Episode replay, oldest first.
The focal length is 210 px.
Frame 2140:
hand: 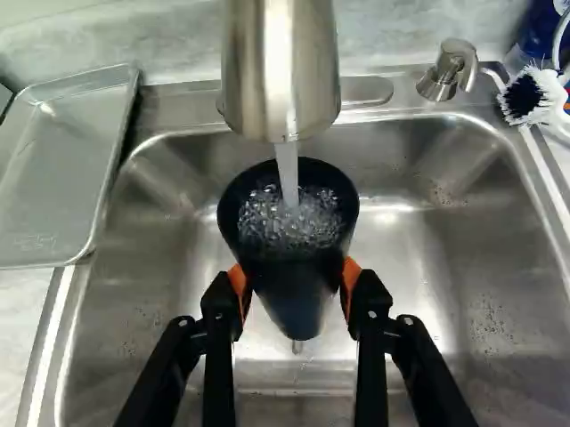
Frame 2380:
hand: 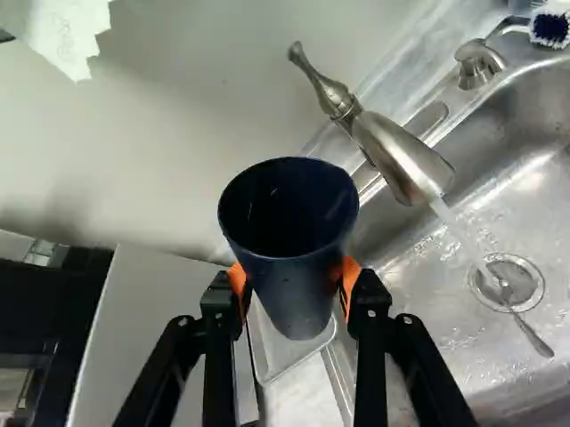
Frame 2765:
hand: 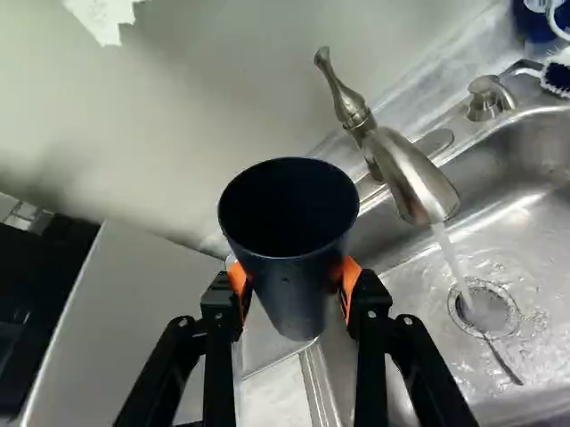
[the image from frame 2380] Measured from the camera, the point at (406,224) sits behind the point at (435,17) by 0.15 meters.
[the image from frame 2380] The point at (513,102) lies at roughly 0.34 meters from the camera.
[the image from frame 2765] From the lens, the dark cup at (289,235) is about 0.18 meters away.
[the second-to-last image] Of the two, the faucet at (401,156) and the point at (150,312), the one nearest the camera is the faucet at (401,156).
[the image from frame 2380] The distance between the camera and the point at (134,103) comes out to 0.34 meters.
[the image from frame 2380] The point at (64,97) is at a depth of 0.31 meters.
